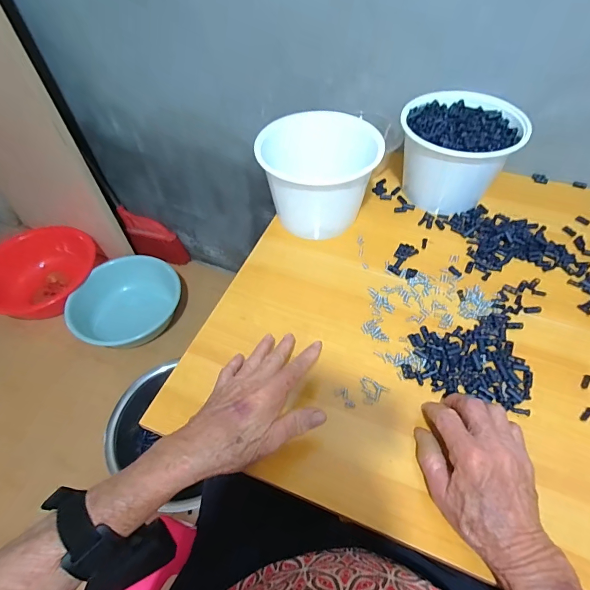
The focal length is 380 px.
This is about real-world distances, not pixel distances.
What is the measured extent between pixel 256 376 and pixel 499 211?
1.506 feet

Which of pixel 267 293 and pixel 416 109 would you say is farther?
pixel 416 109

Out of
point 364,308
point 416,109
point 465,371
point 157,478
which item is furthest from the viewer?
point 416,109

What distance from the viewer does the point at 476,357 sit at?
43.1 centimetres

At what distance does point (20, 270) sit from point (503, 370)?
1.277m

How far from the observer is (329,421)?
0.393 metres

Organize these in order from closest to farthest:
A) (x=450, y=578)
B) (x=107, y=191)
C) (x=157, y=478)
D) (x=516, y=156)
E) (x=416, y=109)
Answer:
(x=157, y=478) → (x=450, y=578) → (x=416, y=109) → (x=516, y=156) → (x=107, y=191)

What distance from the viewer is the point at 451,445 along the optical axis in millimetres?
327

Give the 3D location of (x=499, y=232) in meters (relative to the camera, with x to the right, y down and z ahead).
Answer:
(0.290, -0.087, 0.549)

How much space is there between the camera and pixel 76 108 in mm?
937

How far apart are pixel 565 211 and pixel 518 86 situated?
0.639 ft

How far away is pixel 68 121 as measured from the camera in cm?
94.3

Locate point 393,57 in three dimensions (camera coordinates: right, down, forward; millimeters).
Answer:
(148, -358, 599)

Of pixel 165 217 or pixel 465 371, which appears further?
pixel 165 217

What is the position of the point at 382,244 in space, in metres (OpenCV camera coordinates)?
(0.124, -0.070, 0.547)

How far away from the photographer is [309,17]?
60.5cm

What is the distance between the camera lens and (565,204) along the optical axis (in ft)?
1.969

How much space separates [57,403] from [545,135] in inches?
45.85

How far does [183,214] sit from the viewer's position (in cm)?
108.9

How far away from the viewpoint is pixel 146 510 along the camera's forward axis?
279 mm

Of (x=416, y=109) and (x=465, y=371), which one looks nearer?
(x=465, y=371)

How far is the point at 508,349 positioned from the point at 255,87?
0.608m

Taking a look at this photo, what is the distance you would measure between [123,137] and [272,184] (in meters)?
0.633
